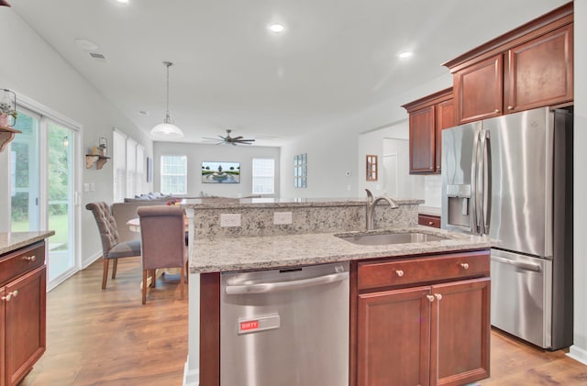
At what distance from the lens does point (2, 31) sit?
248 cm

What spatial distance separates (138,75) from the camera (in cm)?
410

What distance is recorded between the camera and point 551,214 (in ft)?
6.90

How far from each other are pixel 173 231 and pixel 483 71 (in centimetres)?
318

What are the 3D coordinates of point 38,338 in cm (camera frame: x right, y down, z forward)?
(-151, 86, 179)

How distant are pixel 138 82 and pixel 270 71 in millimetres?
1989

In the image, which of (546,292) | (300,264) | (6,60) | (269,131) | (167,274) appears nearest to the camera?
(300,264)

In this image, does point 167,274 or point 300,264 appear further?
point 167,274

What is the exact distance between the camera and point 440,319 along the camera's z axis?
155 cm

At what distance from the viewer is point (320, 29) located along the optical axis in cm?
286

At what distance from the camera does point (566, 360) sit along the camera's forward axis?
2055mm

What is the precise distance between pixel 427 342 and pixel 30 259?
2.19 meters

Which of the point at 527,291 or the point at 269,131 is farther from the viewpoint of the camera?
the point at 269,131

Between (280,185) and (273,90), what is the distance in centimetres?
680

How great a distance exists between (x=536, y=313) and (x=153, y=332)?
287 centimetres

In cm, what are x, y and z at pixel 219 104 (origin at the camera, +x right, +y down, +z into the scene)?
(-135, -163, 553)

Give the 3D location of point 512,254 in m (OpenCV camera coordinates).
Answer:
(1.66, 0.47, 2.30)

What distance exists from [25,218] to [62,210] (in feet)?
2.70

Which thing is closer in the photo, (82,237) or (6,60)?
(6,60)

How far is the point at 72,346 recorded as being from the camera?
7.20 ft

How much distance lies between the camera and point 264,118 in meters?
6.73

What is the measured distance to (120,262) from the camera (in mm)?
4504

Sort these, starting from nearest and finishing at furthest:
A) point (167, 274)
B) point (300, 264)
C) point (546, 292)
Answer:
point (300, 264), point (546, 292), point (167, 274)
